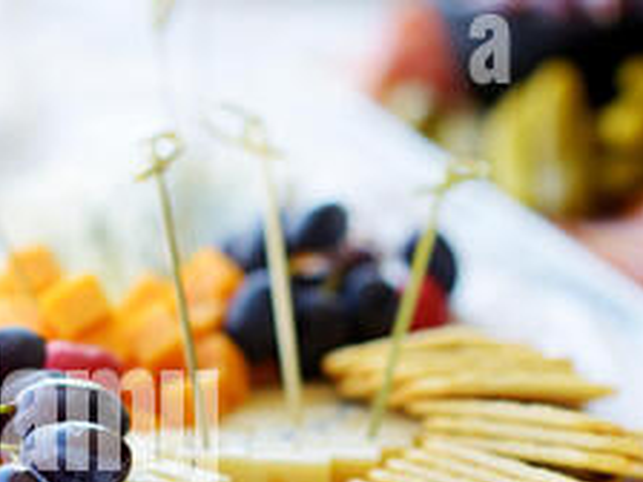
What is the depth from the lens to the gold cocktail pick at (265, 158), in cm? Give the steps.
Opposite edges: (219, 107), (301, 405)
Actual size across the line of sight ≈ 8.5 cm
Size in pixels = √((301 - 219)² + (405 - 107)²) = 309 px
Focal length ≈ 2820 px
Distance = focal length · actual size / size in pixels = 2820 · 8.5 / 309 = 77.6 cm
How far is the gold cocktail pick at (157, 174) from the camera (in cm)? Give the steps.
Opposite edges: (171, 131), (201, 451)
Actual size across the line of sight ≈ 8.1 cm
Size in pixels = √((201 - 171)² + (451 - 131)²) = 321 px
Distance = focal length · actual size / size in pixels = 2820 · 8.1 / 321 = 71.2 cm
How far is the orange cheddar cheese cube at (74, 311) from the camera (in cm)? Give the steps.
Opposite edges: (39, 306), (110, 306)
Actual size across the line of sight ≈ 2.0 cm
Size in pixels = 110 - 39 = 71 px
Distance = focal length · actual size / size in pixels = 2820 · 2.0 / 71 = 79.4 cm
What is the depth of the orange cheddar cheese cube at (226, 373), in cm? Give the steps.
Opposite edges: (204, 336), (241, 405)
Actual size across the line of sight ≈ 2.2 cm
Size in pixels = √((241 - 204)² + (405 - 336)²) = 78 px
Distance = focal length · actual size / size in pixels = 2820 · 2.2 / 78 = 79.5 cm
